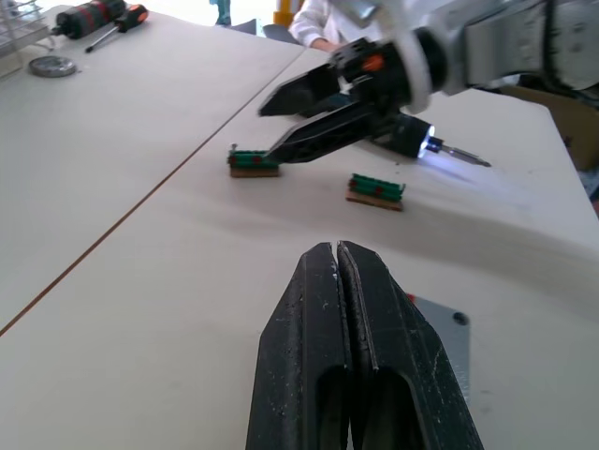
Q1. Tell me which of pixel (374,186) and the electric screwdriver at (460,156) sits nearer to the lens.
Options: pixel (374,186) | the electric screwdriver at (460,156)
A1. pixel (374,186)

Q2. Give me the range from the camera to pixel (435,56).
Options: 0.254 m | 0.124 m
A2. 0.254 m

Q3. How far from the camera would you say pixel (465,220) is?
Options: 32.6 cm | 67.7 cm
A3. 32.6 cm

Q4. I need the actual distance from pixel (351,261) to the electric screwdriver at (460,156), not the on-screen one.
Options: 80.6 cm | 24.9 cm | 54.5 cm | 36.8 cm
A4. 36.8 cm

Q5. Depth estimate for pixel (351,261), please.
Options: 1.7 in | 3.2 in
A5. 3.2 in

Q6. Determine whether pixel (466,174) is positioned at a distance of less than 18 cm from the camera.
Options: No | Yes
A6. No

